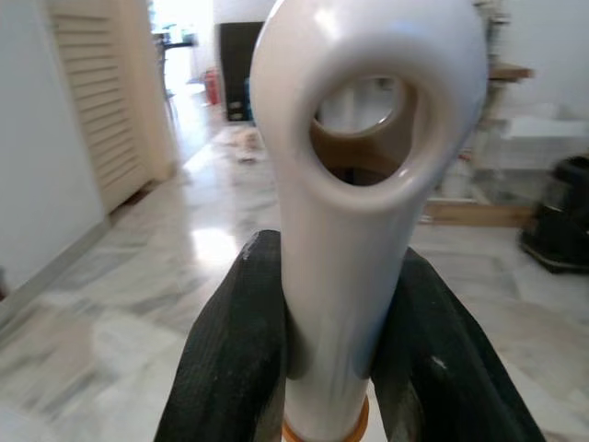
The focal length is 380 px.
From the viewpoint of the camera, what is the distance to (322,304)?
0.207ft

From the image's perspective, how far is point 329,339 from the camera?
6.8cm

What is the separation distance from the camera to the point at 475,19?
0.077 m

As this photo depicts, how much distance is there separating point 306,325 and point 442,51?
56 mm

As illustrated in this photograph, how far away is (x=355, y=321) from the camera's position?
66mm

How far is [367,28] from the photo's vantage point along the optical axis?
0.067 meters

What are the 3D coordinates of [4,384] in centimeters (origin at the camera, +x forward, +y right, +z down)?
(97.0, -76.5, 42.8)

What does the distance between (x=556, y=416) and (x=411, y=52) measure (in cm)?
111.2

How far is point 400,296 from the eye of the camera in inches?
2.82

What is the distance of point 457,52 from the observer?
7.1 centimetres

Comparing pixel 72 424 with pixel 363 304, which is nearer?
pixel 363 304

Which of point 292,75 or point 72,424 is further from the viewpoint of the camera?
point 72,424

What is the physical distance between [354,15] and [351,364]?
0.065 metres

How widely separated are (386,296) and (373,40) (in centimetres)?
4.6

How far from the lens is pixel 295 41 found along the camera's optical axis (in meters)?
0.071

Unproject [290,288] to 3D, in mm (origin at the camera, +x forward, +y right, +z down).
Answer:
(65, -2, 12)

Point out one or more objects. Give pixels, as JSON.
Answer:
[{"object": "louvred door", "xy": [102, 110]}]
